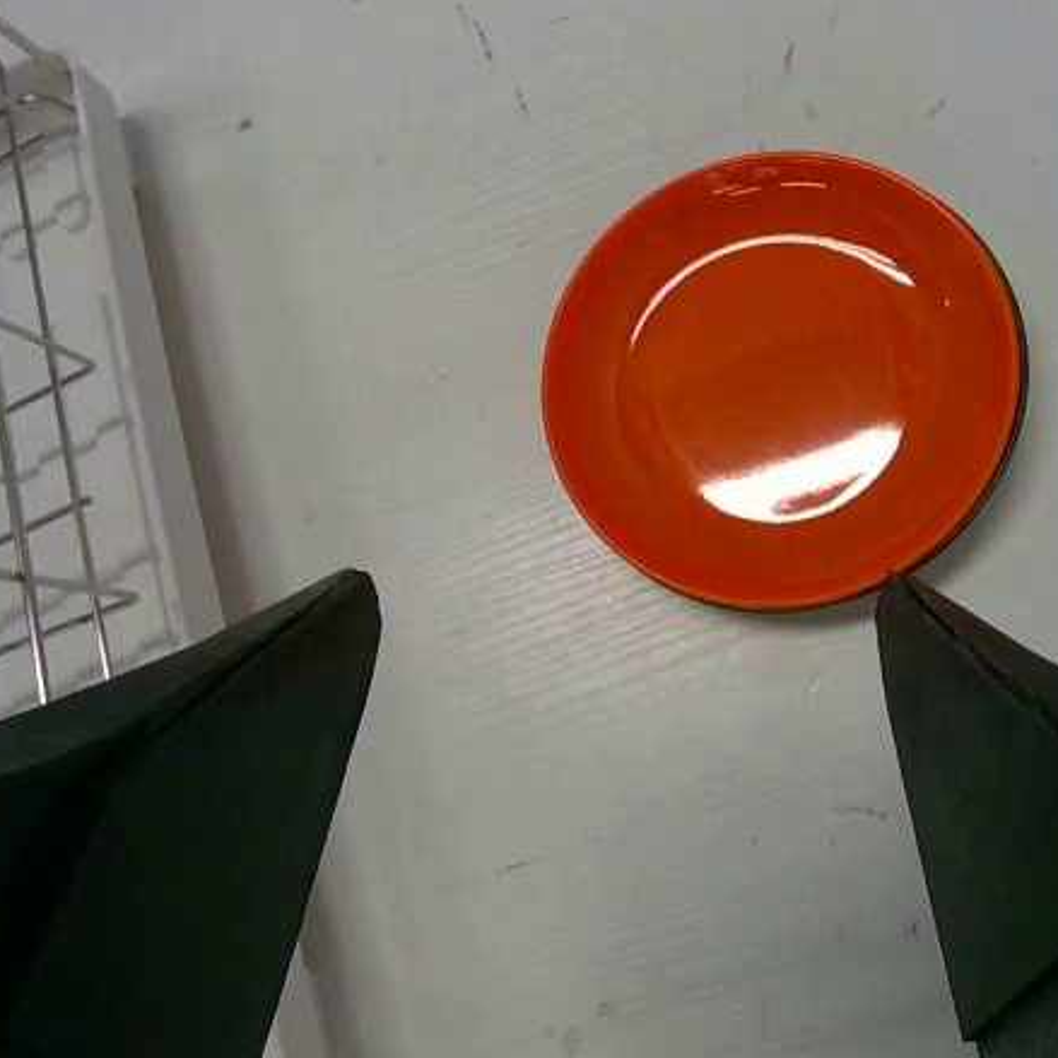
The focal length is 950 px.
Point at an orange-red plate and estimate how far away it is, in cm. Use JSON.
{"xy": [786, 365], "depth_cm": 31.9}
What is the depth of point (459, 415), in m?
0.352
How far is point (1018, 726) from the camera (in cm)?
9.4
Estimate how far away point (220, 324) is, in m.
0.384
